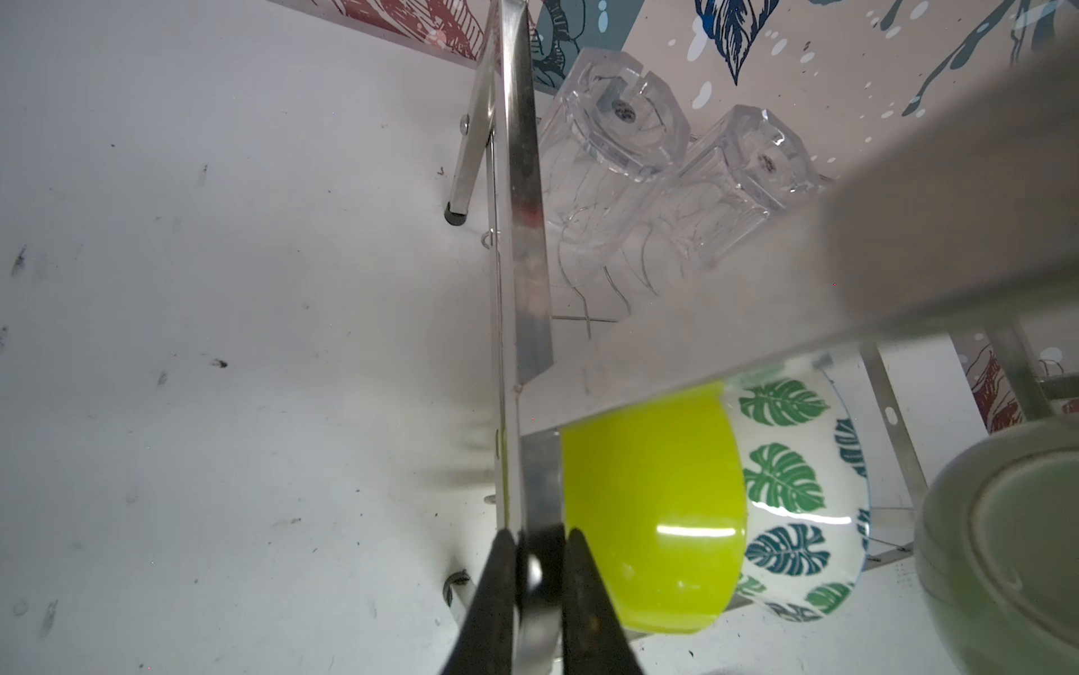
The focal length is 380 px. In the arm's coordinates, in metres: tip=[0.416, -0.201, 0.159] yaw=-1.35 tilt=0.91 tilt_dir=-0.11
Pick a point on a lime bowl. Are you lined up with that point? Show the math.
Lime bowl: pixel (648, 514)
Where the gripper would land if lowered straight down: (534, 548)
Error right in the image ≈ 0.038 m
Error up in the image ≈ 0.006 m
Image right, in the arm's axes = (cos(yaw), sin(yaw)) = (cos(-1.35), sin(-1.35)) = (0.219, -0.976)
Image up, in the arm's axes = (-sin(yaw), cos(yaw)) = (0.976, 0.219)
Move = error right × image right + error up × image up = 0.038 × (0.219, -0.976) + 0.006 × (0.976, 0.219) = (0.014, -0.036) m
Target = tip + move = (0.416, -0.201) + (0.014, -0.036) = (0.430, -0.237) m
Length of the move = √(0.014² + (-0.036)²) = 0.039 m
Lined up (within 0.02 m)? 0.039 ≥ 0.02, so no
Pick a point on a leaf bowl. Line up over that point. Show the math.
Leaf bowl: pixel (788, 485)
Where the gripper would land if lowered straight down: (534, 548)
Error right in the image ≈ 0.088 m
Error up in the image ≈ 0.013 m
Image right, in the arm's axes = (cos(yaw), sin(yaw)) = (cos(-1.35), sin(-1.35)) = (0.219, -0.976)
Image up, in the arm's axes = (-sin(yaw), cos(yaw)) = (0.976, 0.219)
Move = error right × image right + error up × image up = 0.088 × (0.219, -0.976) + 0.013 × (0.976, 0.219) = (0.032, -0.083) m
Target = tip + move = (0.416, -0.201) + (0.032, -0.083) = (0.448, -0.284) m
Length of the move = √(0.032² + (-0.083)²) = 0.089 m
Lined up before moving (within 0.02 m)? 0.089 ≥ 0.02, so no
